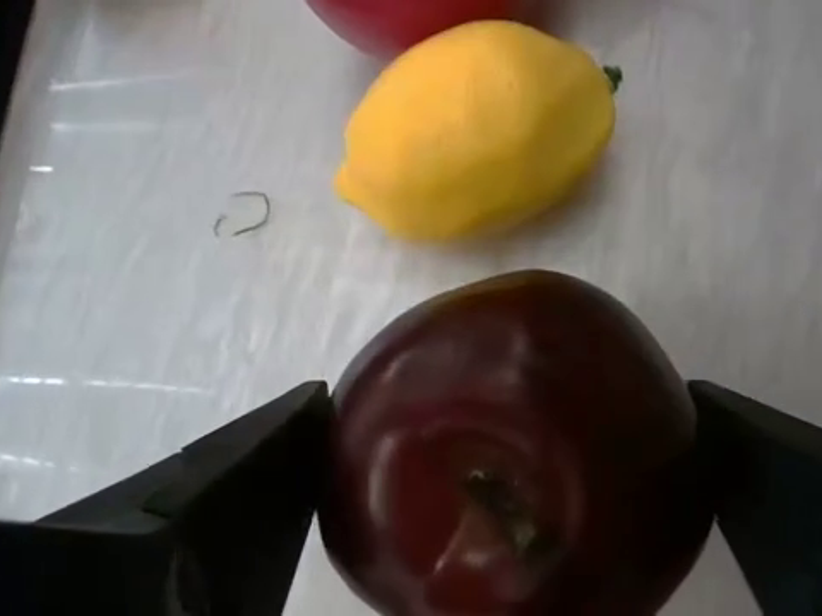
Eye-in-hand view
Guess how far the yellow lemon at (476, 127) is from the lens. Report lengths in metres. 0.120 metres.
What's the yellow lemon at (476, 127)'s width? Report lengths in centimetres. 5.1 centimetres.
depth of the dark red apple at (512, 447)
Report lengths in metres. 0.077 metres.
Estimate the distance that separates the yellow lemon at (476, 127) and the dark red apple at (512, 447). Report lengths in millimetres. 73 millimetres.
